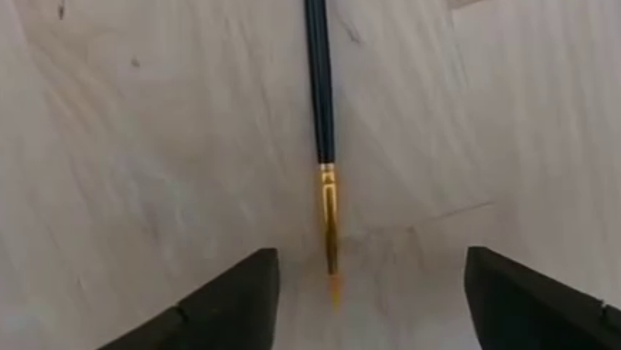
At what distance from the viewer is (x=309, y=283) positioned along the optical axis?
0.11 m

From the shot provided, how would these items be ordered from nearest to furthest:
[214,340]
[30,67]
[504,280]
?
[214,340], [504,280], [30,67]

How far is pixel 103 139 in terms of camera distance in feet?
0.36

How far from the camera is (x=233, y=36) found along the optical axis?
0.355 feet

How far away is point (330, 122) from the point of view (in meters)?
0.11

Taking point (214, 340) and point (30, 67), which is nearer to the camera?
point (214, 340)

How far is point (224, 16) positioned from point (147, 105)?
0.088 feet

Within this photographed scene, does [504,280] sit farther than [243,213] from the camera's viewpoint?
No

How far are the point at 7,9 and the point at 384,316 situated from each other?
11.2cm

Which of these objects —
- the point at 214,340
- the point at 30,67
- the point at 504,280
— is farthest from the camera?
the point at 30,67

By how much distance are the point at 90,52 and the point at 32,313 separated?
2.46 inches

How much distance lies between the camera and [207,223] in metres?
0.11

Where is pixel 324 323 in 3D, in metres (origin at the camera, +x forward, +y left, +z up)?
(0.113, -0.004, -0.036)

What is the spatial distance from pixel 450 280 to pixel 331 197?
1.43 inches

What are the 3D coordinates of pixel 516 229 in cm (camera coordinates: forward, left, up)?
(11.4, -5.1, -1.4)

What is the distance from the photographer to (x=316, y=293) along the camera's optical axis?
0.369ft

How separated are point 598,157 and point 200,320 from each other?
102 mm

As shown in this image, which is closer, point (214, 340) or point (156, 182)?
point (214, 340)

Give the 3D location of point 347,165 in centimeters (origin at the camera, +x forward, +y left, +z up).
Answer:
(11.1, -0.9, 0.2)

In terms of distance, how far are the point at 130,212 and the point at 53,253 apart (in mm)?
20

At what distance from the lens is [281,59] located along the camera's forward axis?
10.9 cm

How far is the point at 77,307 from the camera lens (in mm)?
110

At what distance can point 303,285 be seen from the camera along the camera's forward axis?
0.368ft
